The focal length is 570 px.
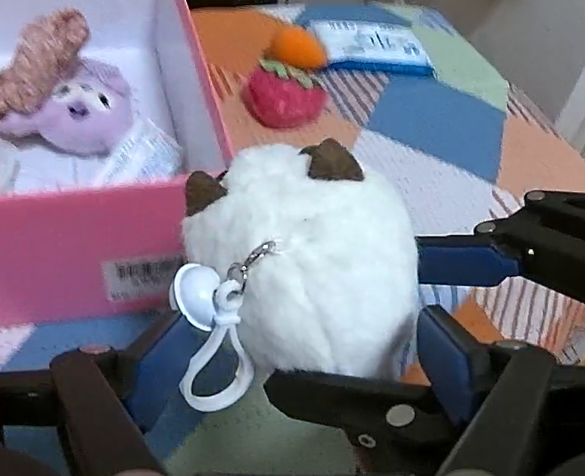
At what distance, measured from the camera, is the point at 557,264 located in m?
0.174

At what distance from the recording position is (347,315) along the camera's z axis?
157mm

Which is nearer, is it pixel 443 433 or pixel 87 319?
pixel 443 433

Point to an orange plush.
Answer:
(298, 48)

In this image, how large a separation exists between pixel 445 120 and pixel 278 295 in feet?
1.304

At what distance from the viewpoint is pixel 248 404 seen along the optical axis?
305 mm

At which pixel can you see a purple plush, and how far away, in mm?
[82,112], 376 mm

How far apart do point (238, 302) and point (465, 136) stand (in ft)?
1.294

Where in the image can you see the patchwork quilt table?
(446, 131)

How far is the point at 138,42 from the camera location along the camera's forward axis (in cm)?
48.7

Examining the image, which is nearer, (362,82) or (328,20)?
(362,82)

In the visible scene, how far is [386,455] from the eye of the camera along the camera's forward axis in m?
0.134

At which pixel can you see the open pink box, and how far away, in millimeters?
(14, 252), 252 millimeters

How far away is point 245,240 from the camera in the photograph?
0.167 m

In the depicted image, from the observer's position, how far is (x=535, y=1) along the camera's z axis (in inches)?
40.75

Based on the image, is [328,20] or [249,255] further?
[328,20]

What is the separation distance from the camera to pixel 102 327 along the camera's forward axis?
31.7 centimetres

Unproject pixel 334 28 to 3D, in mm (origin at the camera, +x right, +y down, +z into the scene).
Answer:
(44, -216, 556)

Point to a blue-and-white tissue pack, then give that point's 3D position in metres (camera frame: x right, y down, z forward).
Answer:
(370,44), at (0.079, -0.194, 0.542)

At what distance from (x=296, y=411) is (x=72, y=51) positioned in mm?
322

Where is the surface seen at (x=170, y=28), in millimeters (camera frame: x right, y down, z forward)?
(-94, -158, 403)

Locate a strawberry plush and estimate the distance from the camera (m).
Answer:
[283, 93], 0.439 m

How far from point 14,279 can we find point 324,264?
0.188m
